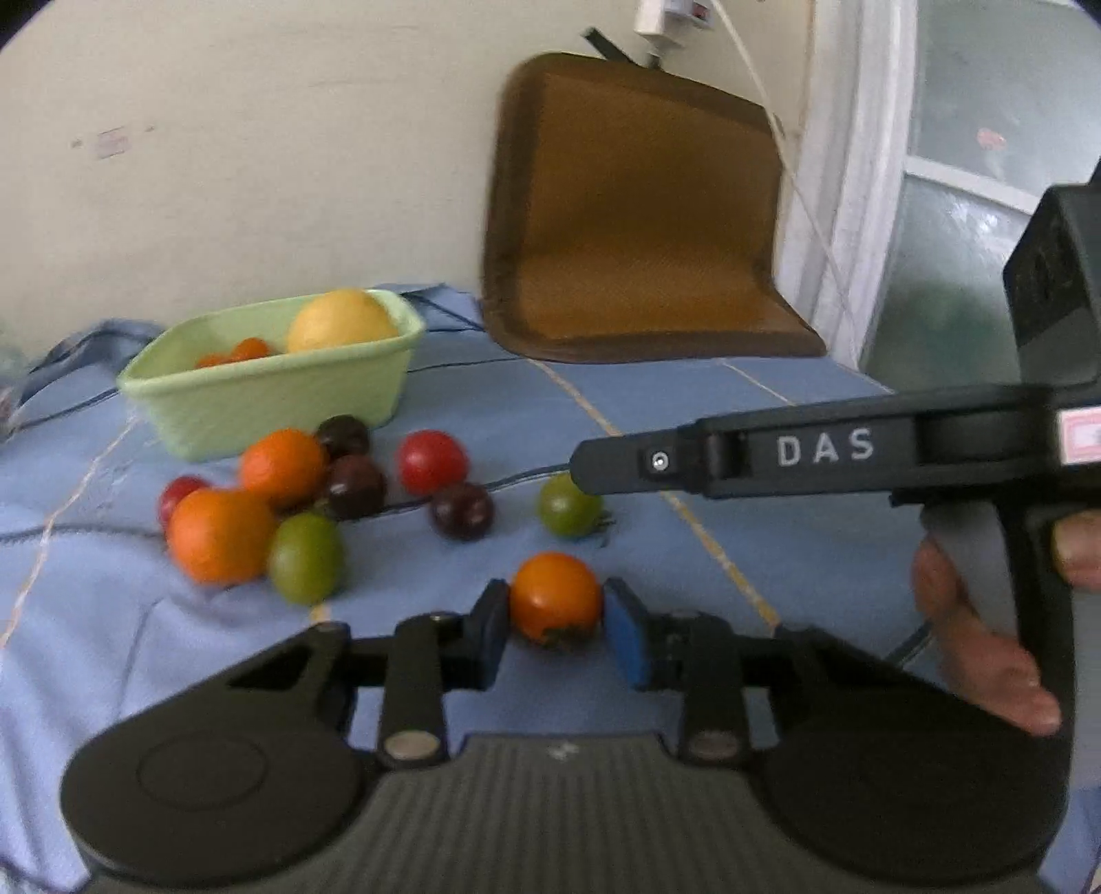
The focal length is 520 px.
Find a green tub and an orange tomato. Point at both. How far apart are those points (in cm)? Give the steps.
Green tub: at (276, 396), depth ≈ 21.6 cm
Orange tomato: at (554, 597), depth ≈ 13.8 cm
Offset across the image ≈ 15.2 cm
Depth offset = 21.6 - 13.8 = 7.8 cm
Total distance = √(offset across the image² + depth offset²) = √(15.2² + 7.8²) = 17.1 cm
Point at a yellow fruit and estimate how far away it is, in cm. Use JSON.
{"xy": [343, 322], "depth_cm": 24.9}
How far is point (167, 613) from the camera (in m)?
0.139
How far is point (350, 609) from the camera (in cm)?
15.8
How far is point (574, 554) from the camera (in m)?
0.194
